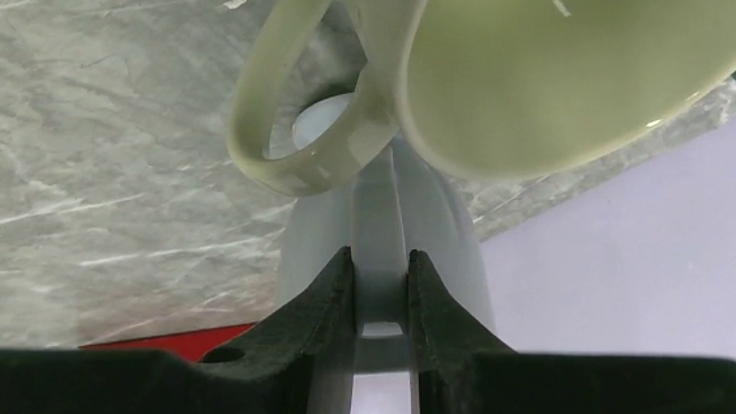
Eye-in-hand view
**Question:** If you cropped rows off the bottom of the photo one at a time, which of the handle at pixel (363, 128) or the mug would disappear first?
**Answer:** the handle

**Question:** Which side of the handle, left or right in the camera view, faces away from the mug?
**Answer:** left

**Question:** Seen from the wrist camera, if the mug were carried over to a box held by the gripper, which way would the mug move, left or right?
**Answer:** left

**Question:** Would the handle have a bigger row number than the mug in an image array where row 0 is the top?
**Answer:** yes

